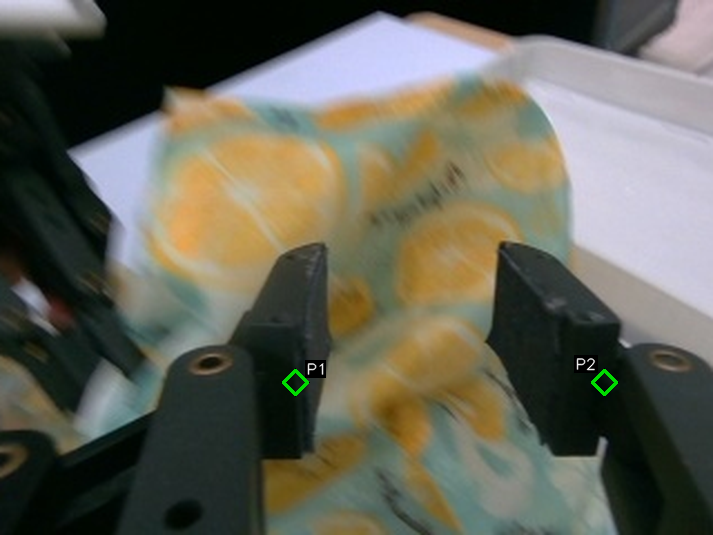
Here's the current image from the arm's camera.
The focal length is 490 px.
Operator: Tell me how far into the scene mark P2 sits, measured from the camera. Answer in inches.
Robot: 2.8
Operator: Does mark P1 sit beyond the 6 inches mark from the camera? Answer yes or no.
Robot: No
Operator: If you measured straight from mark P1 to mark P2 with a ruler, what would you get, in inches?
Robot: 1.9
